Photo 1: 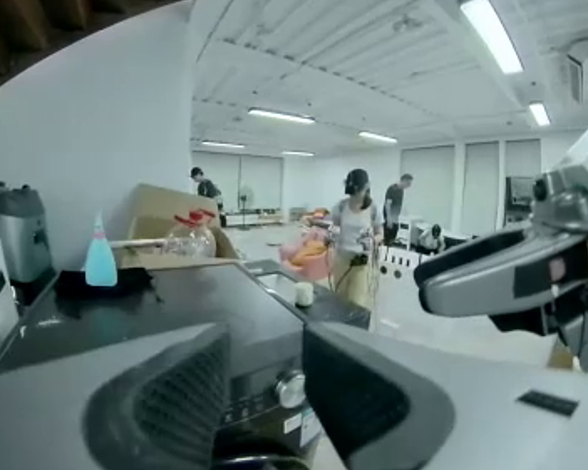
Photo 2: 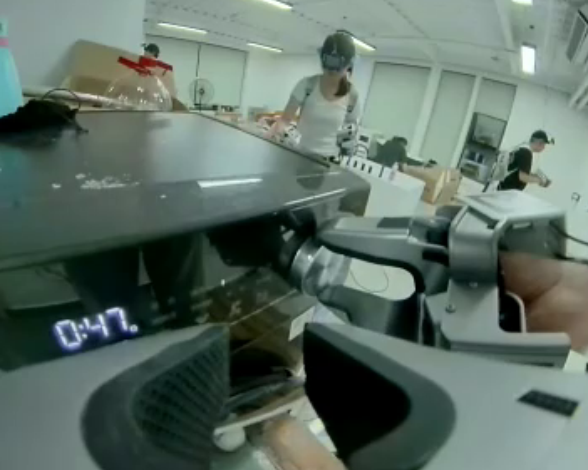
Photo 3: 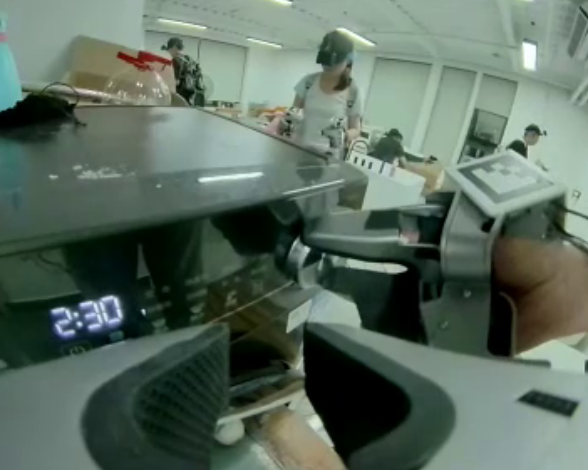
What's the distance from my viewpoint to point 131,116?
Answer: ~36 centimetres
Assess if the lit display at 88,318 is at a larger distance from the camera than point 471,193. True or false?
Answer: False
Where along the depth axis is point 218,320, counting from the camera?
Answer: ~19 centimetres
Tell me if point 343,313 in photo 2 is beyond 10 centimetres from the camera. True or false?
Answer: True
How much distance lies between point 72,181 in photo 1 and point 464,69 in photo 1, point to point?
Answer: ~383 centimetres
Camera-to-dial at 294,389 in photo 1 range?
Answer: ~40 centimetres
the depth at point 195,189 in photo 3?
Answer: ~16 centimetres
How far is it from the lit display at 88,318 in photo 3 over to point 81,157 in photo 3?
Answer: ~14 centimetres
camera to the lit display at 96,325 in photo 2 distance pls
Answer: ~11 centimetres
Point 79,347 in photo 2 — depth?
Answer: ~11 centimetres
